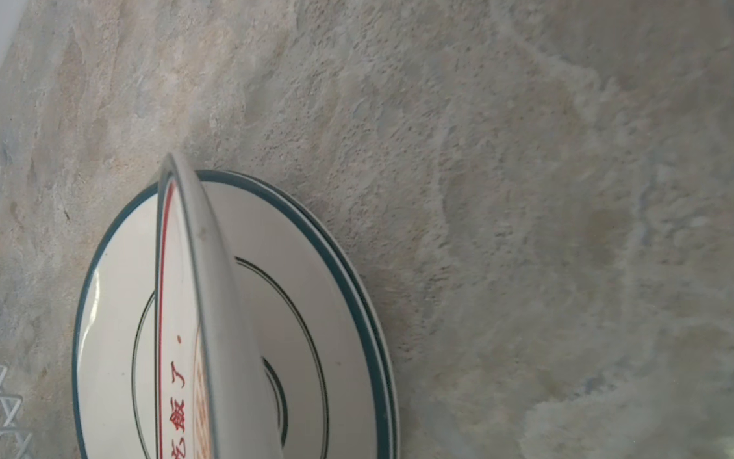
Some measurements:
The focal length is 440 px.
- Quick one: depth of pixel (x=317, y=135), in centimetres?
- about 17.8 cm
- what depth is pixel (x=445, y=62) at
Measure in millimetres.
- about 159 mm
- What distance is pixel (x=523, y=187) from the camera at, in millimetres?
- about 146 mm
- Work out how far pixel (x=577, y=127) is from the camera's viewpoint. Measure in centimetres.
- about 14.2 cm
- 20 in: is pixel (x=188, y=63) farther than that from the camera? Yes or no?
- no
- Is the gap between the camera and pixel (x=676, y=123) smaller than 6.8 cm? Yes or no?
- no
